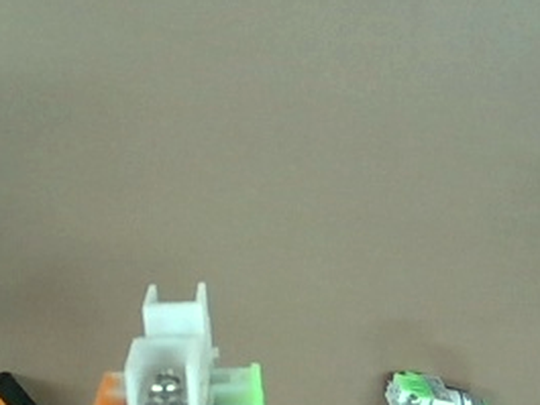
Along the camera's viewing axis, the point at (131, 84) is 472 mm out.
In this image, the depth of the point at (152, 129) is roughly 480 mm.
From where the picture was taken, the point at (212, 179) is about 491 mm away.
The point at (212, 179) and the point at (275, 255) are 64 mm apart.
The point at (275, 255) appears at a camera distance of 507 mm.
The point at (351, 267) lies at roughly 513 mm from the camera.
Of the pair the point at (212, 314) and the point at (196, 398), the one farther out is the point at (212, 314).
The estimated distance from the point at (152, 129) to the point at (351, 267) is 154 mm.
